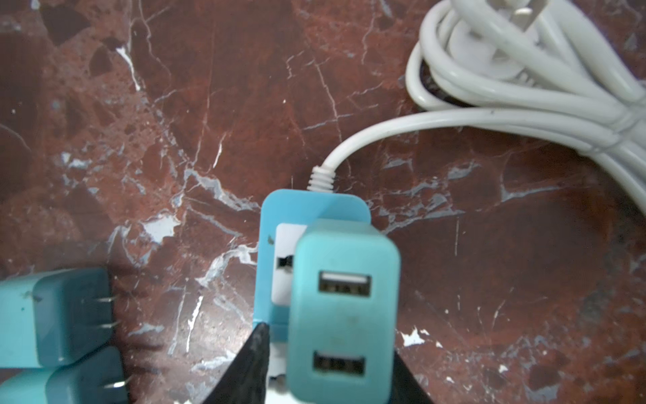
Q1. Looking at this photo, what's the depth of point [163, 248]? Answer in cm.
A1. about 13.5 cm

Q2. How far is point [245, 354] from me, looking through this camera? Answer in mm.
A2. about 75 mm

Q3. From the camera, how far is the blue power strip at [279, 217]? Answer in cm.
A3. about 10.1 cm

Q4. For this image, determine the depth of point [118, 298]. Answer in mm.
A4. about 136 mm

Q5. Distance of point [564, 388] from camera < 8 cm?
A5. no

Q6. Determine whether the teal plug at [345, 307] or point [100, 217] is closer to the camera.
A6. the teal plug at [345, 307]

